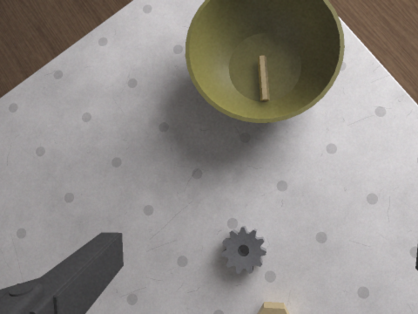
(1) If I want the fingers aimed exactly at the gear, how do I shift them without going forward? (in cm)
Solution: left 1.4 / down 5.5
(2) Identify whether the bowl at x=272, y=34 is left or right of the gripper in the image.
Solution: right
(3) How far is it, along the gripper's heading, from the fingertips to the gear? (in cm) Just the number.
Solution: 11.0
(4) how far till the fingertips are even with the driver bit
(in cm) Just the number.
Solution: 14.7
(5) Given the gripper's current pointing direction, how far ahead of the fingertips is the bowl? (in cm) Just the number.
Solution: 16.5
